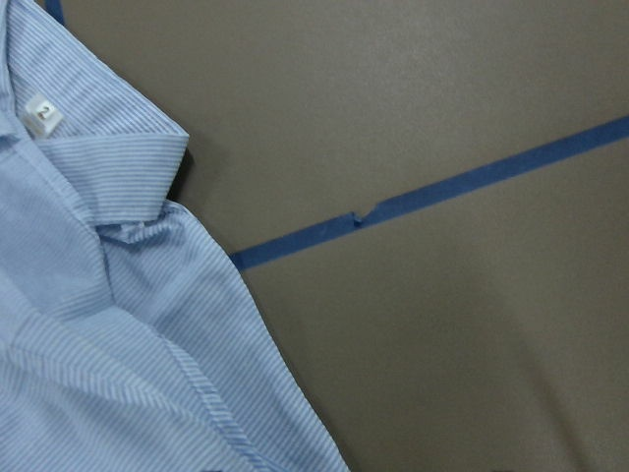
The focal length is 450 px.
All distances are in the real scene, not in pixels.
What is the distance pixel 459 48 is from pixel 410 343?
0.148 m

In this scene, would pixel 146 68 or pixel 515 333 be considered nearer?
pixel 515 333

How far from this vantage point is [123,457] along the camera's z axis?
0.644ft

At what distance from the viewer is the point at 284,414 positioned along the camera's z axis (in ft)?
0.664

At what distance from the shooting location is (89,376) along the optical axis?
0.658ft

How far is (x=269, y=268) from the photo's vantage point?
219 mm

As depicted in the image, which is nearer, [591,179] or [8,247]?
[591,179]

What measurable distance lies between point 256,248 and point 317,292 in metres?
0.038

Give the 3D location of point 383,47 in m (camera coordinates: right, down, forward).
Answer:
(0.035, -0.097, 0.235)

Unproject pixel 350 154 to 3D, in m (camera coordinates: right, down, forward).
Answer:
(0.017, -0.040, 0.225)

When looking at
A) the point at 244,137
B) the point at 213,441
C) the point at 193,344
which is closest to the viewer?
the point at 213,441

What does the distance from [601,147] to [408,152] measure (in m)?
0.088

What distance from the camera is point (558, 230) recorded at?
20.3 centimetres

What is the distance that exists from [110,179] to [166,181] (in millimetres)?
30

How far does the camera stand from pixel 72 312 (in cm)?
21.6

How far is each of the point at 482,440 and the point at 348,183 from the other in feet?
0.418

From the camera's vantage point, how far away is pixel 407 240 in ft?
0.697

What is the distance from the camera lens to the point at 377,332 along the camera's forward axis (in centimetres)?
20.6

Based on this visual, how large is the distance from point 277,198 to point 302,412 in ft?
0.330

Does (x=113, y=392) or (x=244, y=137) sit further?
(x=244, y=137)

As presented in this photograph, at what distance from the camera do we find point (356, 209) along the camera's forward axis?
0.219m

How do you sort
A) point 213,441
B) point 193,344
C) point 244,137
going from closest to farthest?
point 213,441
point 193,344
point 244,137

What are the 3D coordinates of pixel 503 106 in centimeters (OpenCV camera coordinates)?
(9.1, -6.2, 22.0)
